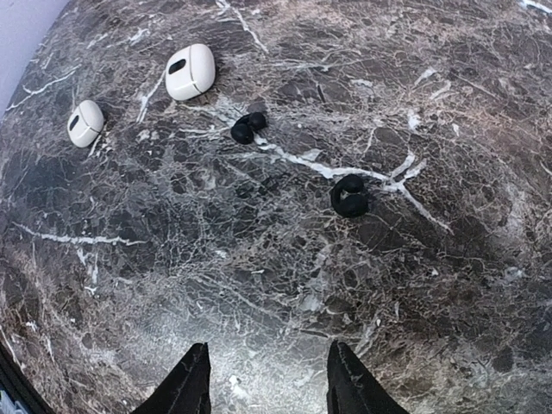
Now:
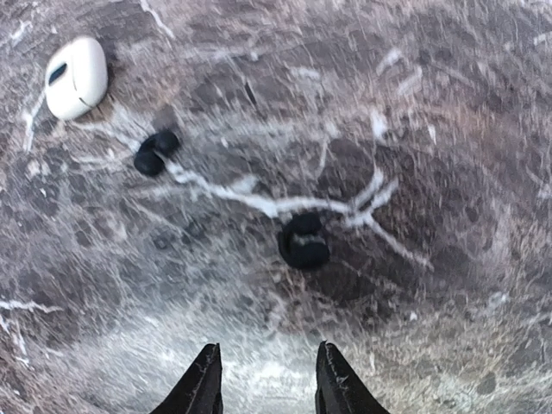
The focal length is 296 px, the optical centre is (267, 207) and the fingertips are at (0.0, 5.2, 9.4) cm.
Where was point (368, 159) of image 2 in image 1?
[404, 143]
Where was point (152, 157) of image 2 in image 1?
[245, 127]
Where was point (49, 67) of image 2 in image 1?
[169, 61]
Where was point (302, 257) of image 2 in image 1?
[347, 206]
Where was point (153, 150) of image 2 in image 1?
[247, 123]
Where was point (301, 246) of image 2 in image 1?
[346, 197]
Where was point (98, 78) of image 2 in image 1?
[210, 73]
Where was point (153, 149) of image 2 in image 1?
[247, 123]
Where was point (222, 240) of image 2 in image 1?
[289, 192]
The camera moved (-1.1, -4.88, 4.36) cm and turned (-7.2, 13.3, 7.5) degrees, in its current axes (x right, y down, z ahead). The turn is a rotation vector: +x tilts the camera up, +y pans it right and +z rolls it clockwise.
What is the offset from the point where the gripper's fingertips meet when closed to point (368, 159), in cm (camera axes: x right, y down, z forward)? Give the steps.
Match in image 1: (404, 143)
Lens distortion: too large to triangulate
Estimated depth ~ 14.0 cm
Right of the camera ~ 5.0 cm
Down from the camera ~ -2.4 cm
Offset = (right, down, depth) - fingertips = (5.0, -2.4, 14.0) - (0.0, 5.2, 9.4) = (5.0, -7.6, 4.6) cm
Between the fingers? no
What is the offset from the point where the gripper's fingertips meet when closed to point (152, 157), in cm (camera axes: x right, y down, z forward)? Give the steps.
Match in image 1: (245, 127)
Lens distortion: small
Corrected for the turn = (245, 127) rotated by (7.2, -13.3, -7.5) degrees = (157, 89)
Shift in y = 89 - 157 = -68 px
Pixels from centre = 89 - 207 = -118 px
Depth = (focal length * move down - pixels from centre * move ahead) / shift = (296 * (-4.88) - (-118) * 4.36) / (-68) = (-1444.48 - (-514.48)) / (-68) = -930 / (-68) = 13.7 cm
Right of the camera ~ -5.6 cm
Down from the camera ~ -2.5 cm
Offset = (right, down, depth) - fingertips = (-5.6, -2.5, 13.7) - (0.0, 5.2, 9.4) = (-5.6, -7.7, 4.3) cm
Between the fingers? no
